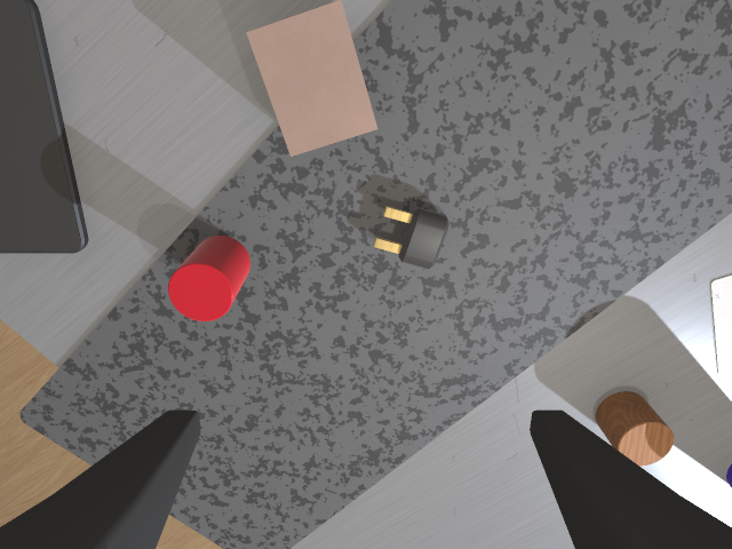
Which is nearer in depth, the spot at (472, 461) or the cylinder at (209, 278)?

Weighing the spot at (472, 461) against the cylinder at (209, 278) for camera distance, the nearer is the cylinder at (209, 278).

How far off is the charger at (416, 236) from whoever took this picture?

The charger at (416, 236) is at a depth of 12.5 in.

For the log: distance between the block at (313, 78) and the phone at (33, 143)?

The vector from the block at (313, 78) to the phone at (33, 143) has a length of 7.3 in.

